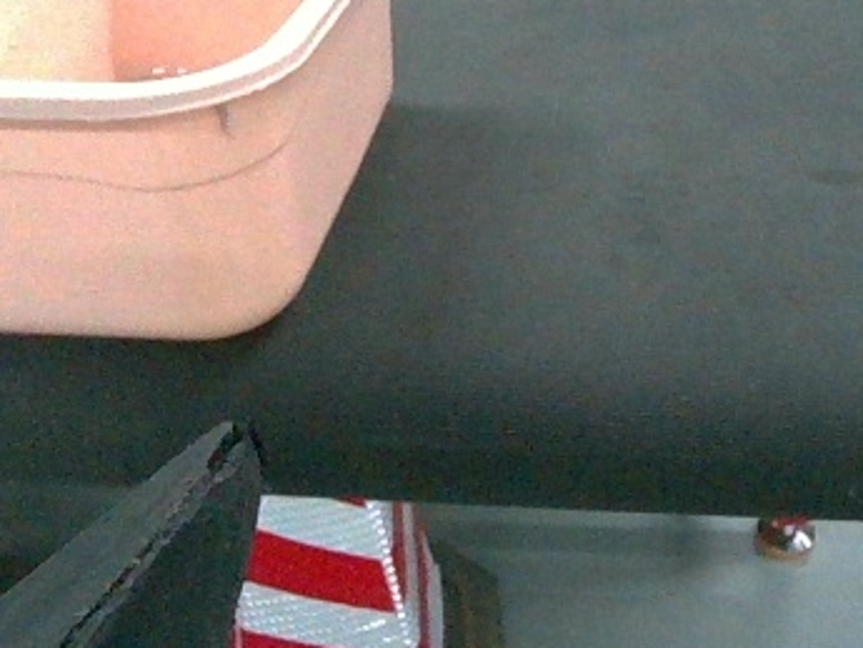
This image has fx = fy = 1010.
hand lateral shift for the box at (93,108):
7.5 in to the left.
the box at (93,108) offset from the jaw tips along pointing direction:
10.4 in.
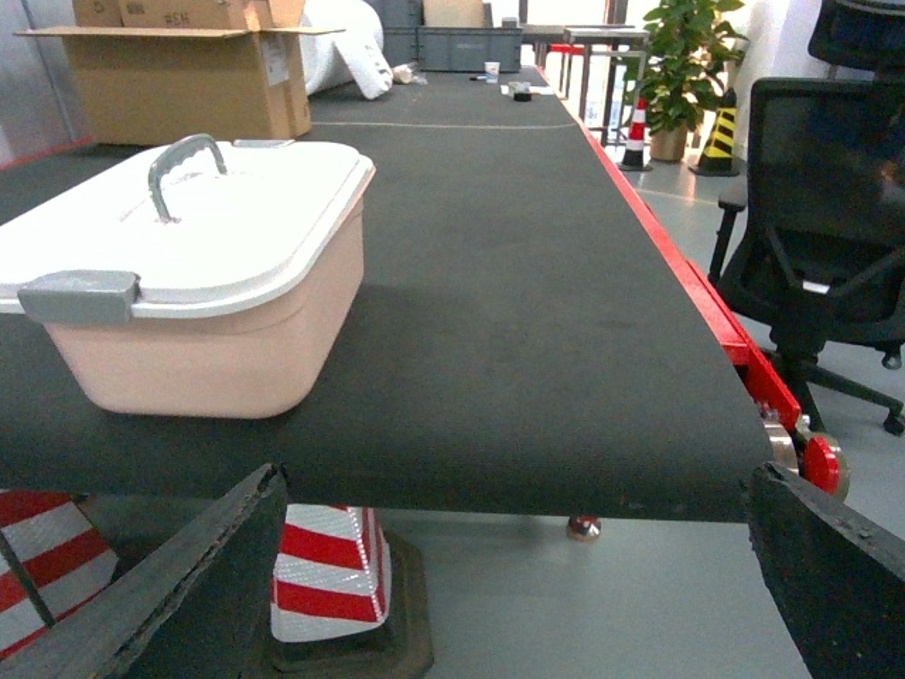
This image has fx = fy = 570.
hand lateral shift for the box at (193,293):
7.0 in to the left.
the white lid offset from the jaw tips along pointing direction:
13.0 in.
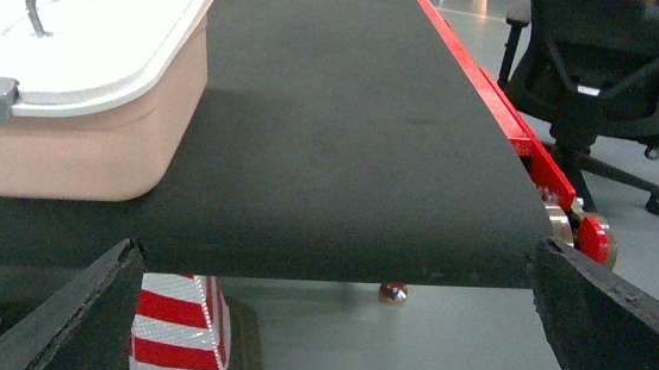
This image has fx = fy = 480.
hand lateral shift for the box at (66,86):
7.0 in to the left.
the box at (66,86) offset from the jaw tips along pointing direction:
9.6 in.
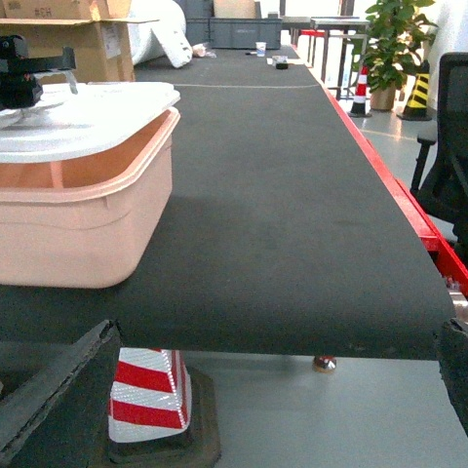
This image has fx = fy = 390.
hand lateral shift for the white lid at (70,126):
6.9 in to the left.
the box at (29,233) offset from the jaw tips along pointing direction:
10.9 in.
